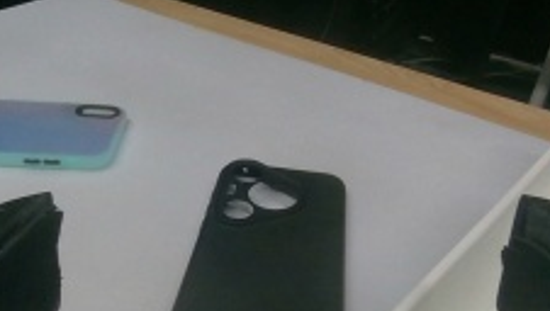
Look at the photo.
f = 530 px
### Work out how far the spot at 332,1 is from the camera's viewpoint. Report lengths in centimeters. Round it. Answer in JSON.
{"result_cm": 158}

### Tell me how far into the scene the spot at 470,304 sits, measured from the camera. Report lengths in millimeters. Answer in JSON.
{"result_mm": 202}

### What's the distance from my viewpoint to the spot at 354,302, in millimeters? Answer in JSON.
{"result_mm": 256}

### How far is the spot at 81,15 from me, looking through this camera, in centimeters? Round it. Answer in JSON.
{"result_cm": 58}

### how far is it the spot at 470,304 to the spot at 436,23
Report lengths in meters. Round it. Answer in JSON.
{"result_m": 1.97}

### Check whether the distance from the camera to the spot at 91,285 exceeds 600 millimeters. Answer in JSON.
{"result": false}

